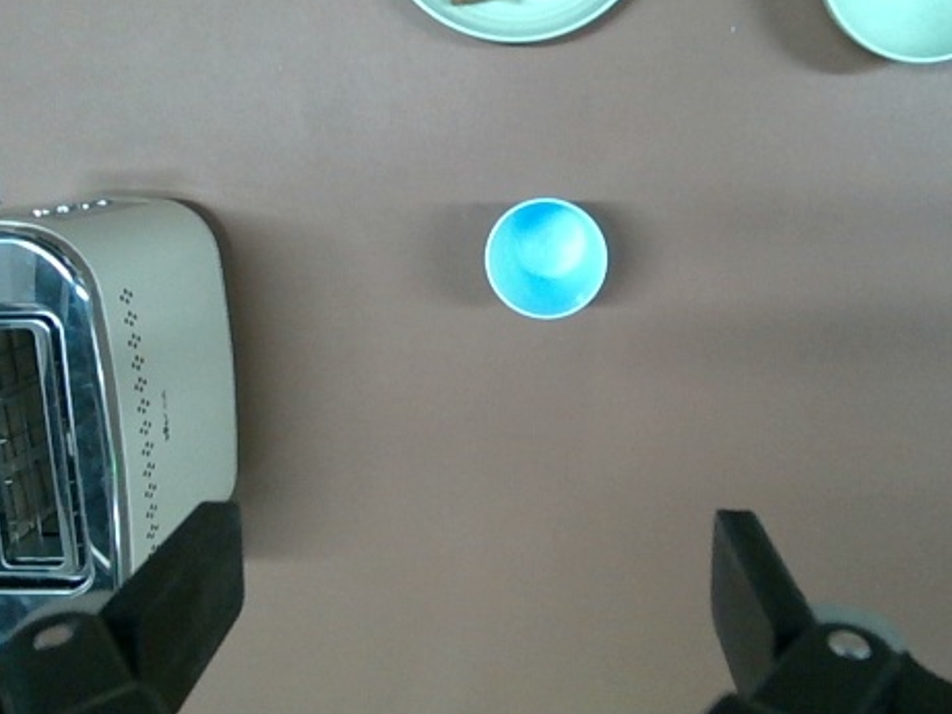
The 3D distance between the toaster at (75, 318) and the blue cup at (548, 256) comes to 30cm.
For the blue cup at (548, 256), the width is 8cm.
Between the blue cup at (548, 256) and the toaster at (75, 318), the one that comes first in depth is the toaster.
